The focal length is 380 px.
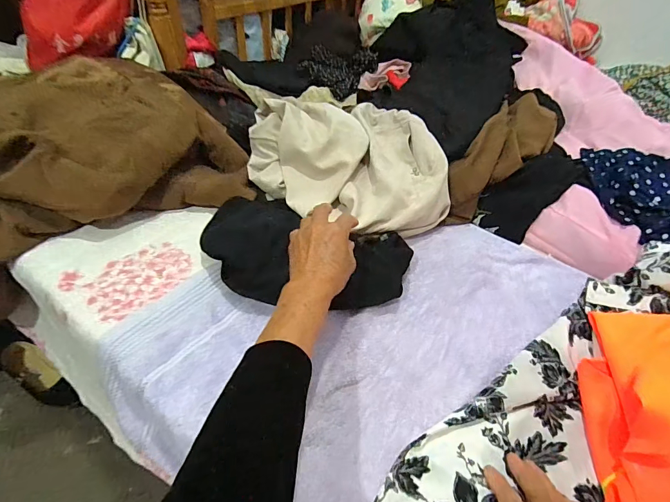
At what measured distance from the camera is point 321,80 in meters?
0.963

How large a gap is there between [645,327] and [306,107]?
0.646m

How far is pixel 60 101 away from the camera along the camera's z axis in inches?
27.23

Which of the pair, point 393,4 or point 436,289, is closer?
point 436,289

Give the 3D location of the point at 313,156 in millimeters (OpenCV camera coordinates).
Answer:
(-33, -154, 620)

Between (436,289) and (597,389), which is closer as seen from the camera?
(597,389)

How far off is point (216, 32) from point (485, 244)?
2.916 feet

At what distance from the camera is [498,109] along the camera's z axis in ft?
2.507

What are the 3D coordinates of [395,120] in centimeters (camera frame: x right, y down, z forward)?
(11.4, -24.3, 70.0)

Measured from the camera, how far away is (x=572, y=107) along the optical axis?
0.820 metres

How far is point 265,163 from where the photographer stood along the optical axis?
2.161 feet

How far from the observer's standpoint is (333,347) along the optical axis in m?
0.483

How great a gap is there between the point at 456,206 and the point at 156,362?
0.525 m

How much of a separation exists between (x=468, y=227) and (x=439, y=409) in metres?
0.353

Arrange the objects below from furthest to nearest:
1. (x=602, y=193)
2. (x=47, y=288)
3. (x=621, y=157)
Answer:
(x=621, y=157) → (x=602, y=193) → (x=47, y=288)

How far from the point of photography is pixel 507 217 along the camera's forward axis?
0.667 meters

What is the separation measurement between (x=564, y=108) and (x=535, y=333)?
0.591 meters

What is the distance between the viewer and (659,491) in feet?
1.167

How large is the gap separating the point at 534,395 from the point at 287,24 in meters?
1.235

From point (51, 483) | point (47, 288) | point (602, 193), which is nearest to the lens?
point (47, 288)

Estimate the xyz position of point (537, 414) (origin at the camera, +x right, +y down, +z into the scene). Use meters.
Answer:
(0.241, 0.194, 0.436)

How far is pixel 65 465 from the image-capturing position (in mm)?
886

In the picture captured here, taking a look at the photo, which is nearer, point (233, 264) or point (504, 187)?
point (233, 264)
